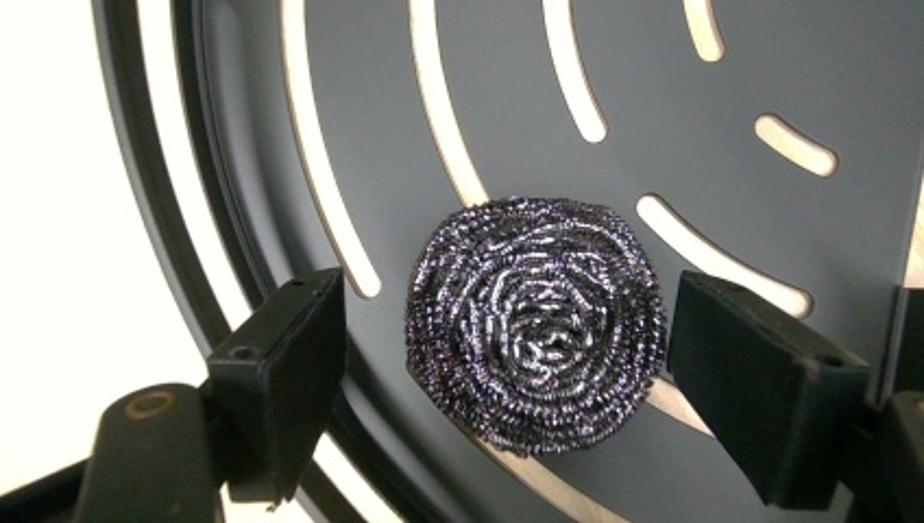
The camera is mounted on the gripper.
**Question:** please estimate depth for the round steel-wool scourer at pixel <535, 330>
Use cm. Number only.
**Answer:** 10.2

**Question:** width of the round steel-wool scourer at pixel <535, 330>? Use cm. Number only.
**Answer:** 5.6

